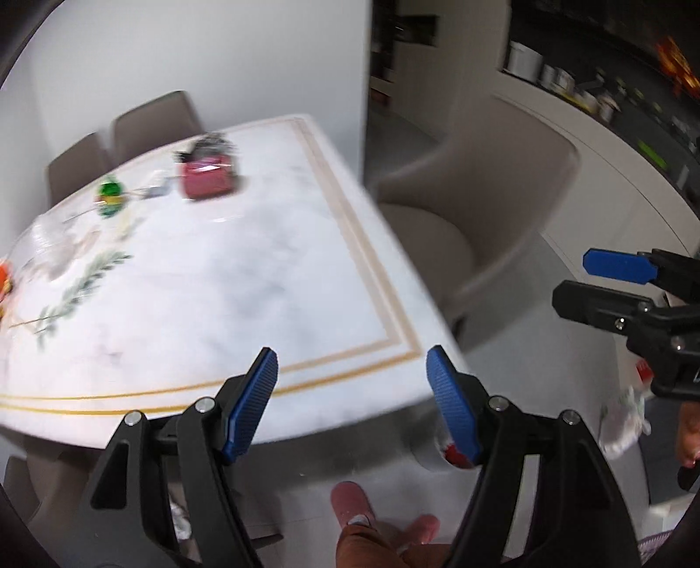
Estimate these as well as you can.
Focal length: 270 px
> Find the pink-red box and give the pixel.
column 208, row 177
> From this vantage point, how far off is the point at column 241, row 269? Measure in metres.
Roughly 0.29 metres
> Give the pixel coordinates of the white marble table.
column 245, row 280
> Which object, the point at column 166, row 285 or the point at column 231, row 98, has more distance to the camera?
The point at column 231, row 98
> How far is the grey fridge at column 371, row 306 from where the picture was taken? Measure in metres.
I can't find the grey fridge in this picture.
